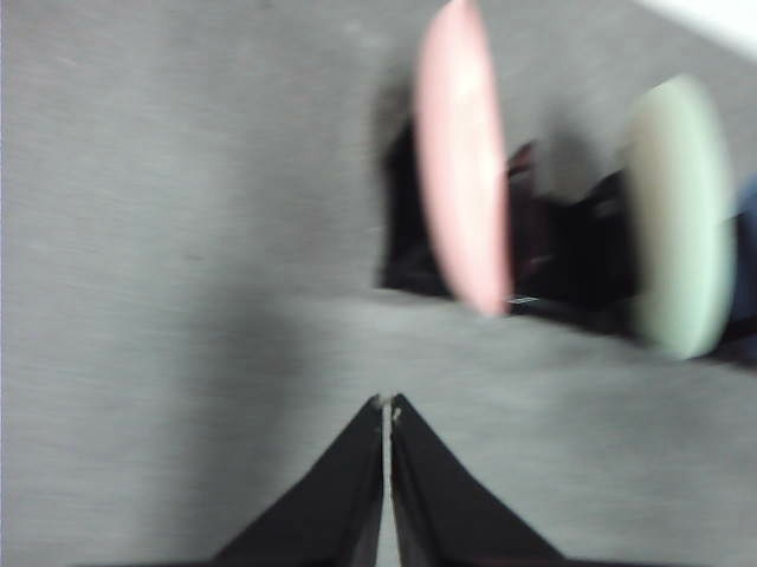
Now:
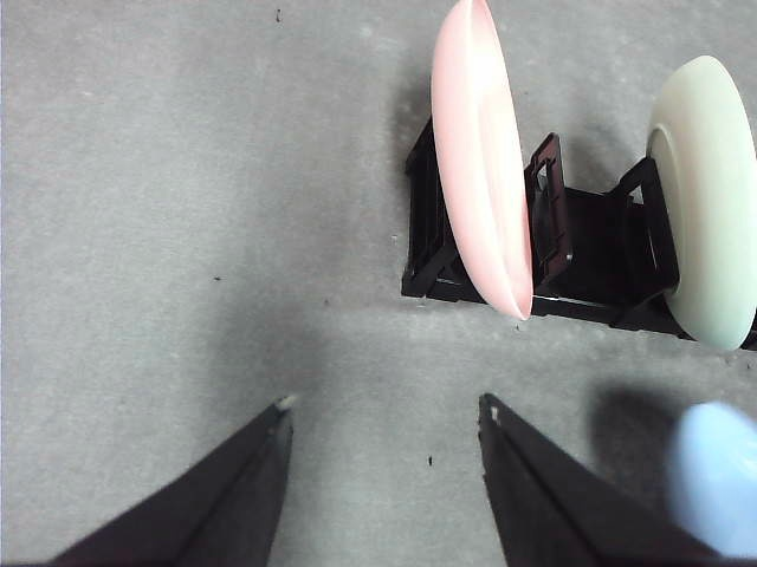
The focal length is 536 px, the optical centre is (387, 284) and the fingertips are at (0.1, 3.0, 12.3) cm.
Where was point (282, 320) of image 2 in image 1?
[254, 304]
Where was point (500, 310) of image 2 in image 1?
[474, 307]
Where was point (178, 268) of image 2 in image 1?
[154, 245]
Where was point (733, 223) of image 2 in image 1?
[692, 238]
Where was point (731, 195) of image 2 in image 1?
[692, 211]
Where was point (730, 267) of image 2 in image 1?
[686, 279]
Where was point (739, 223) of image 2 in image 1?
[697, 238]
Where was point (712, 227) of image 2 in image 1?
[672, 240]
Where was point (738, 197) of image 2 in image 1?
[699, 214]
